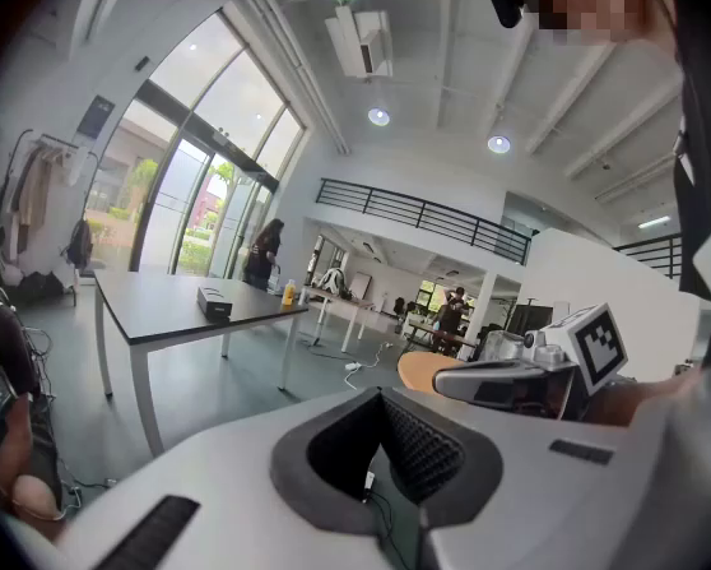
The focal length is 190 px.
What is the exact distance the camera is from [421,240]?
14.757ft

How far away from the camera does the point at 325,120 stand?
4.07 meters

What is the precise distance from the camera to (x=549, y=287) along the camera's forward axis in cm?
270.7

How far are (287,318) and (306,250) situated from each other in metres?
4.89

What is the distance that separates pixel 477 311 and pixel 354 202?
4.30 metres

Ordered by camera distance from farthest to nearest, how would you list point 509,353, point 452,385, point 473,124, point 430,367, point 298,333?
1. point 473,124
2. point 298,333
3. point 509,353
4. point 430,367
5. point 452,385

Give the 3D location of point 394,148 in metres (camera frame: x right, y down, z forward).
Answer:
(1.059, -4.005, 4.893)

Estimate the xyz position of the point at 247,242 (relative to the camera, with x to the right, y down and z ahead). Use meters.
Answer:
(-2.526, -0.984, 4.223)

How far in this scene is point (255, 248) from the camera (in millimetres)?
2592

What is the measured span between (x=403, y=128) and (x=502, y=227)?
4117mm

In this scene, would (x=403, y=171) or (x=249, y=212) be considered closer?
(x=249, y=212)

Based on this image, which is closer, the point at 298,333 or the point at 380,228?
the point at 298,333

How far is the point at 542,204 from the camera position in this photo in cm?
380.6

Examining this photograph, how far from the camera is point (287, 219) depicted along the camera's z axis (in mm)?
4693

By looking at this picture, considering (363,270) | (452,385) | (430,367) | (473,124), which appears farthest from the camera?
(363,270)

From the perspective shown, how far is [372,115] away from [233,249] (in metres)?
4.25

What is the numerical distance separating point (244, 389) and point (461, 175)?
20.482ft

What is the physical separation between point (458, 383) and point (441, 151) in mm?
6313

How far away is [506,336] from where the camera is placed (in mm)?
1691

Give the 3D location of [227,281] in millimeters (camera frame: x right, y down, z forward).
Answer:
(-1079, -36, 1488)

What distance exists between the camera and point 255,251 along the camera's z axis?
258.7cm

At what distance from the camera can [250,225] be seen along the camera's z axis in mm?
4149
